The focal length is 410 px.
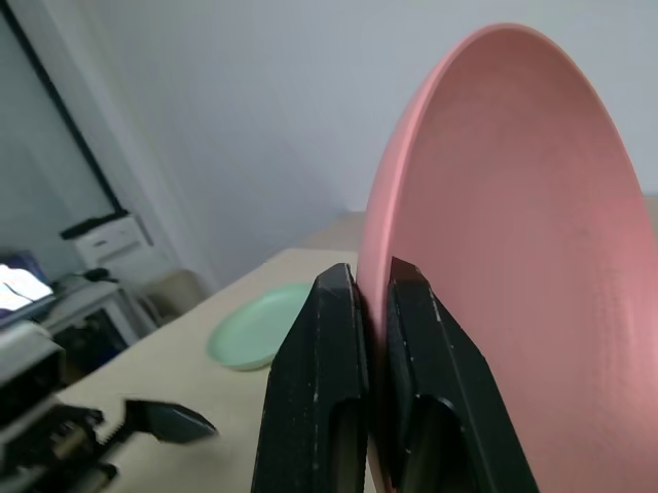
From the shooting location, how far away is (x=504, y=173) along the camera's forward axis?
0.16m

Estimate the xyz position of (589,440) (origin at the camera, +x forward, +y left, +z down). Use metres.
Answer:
(0.156, -0.103, 0.076)

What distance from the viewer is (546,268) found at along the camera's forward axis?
0.575ft

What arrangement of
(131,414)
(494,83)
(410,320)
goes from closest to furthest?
(410,320) → (494,83) → (131,414)

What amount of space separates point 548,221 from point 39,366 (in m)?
0.27

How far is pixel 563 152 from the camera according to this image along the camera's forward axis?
17.2cm

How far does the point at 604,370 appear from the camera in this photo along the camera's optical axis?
6.94 inches

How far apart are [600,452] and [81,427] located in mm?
261

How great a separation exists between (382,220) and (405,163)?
0.041 ft

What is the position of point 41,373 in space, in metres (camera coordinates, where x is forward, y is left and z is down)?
(0.222, 0.158, 0.071)

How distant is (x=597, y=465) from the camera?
0.489 ft

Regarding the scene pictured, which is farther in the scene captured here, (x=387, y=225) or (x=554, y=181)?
(x=554, y=181)

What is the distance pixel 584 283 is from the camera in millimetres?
185

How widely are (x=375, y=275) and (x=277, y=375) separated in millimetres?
25

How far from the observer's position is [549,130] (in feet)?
0.54

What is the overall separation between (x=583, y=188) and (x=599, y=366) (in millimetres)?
79

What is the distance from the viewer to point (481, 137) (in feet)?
0.46

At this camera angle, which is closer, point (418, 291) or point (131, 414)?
point (418, 291)

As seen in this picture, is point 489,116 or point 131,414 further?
point 131,414

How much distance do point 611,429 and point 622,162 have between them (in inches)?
4.48

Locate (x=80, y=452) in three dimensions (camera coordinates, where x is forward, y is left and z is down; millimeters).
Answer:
(232, 142, 120)

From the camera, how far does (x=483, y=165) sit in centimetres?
14.6

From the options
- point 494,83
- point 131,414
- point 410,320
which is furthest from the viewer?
point 131,414
